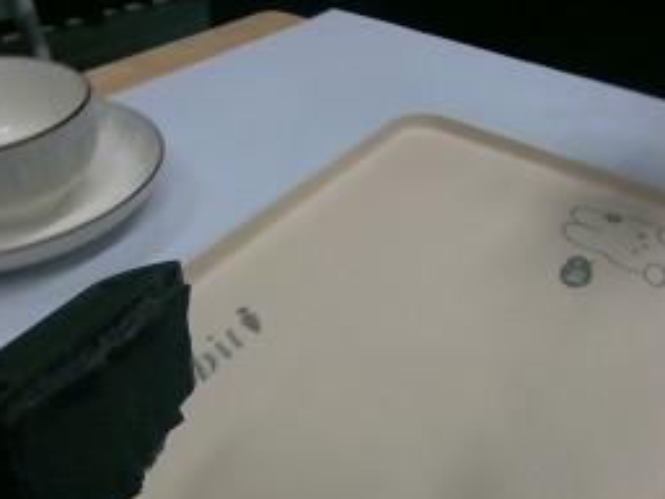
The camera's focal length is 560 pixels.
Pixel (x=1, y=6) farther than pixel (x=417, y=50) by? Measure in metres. 1.058
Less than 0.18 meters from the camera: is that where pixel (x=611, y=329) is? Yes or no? No.
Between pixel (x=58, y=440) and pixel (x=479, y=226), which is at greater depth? pixel (x=479, y=226)
